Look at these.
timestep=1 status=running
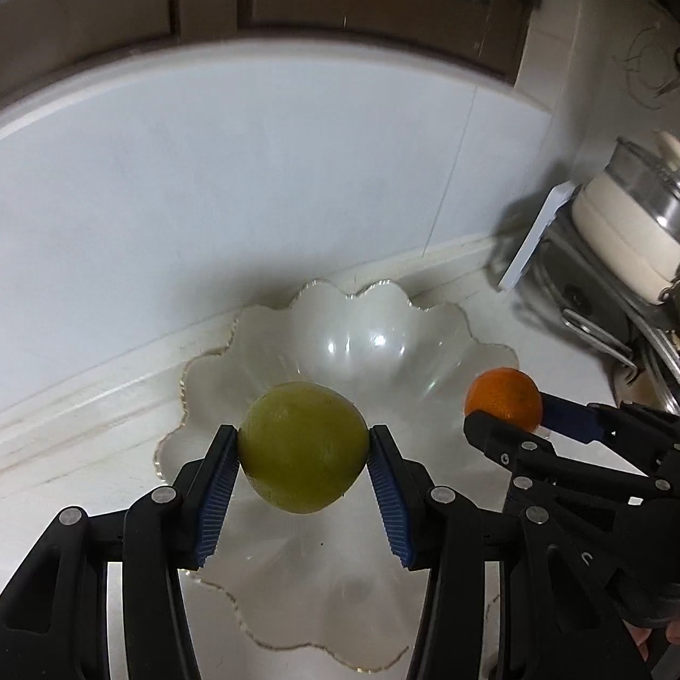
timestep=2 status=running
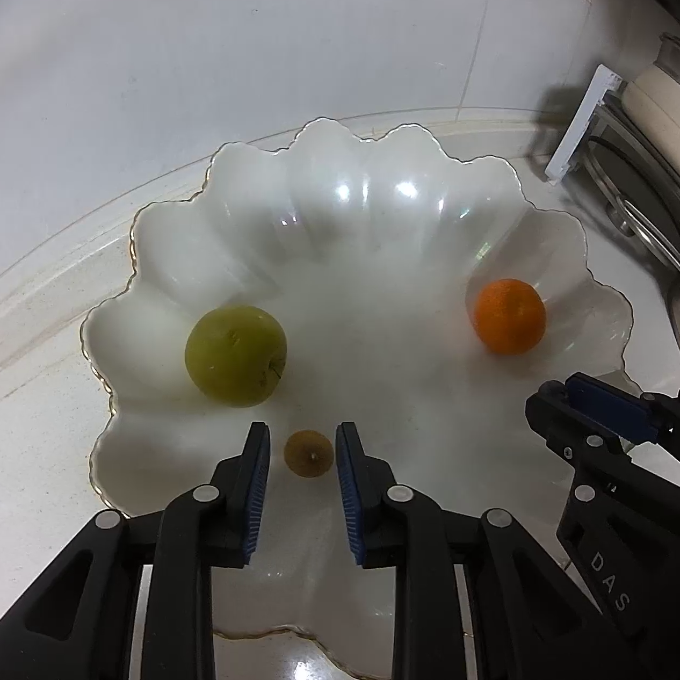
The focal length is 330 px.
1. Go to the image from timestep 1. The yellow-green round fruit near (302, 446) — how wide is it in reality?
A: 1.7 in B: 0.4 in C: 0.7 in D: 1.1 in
A
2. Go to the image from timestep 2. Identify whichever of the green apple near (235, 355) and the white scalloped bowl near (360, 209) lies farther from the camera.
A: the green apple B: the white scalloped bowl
B
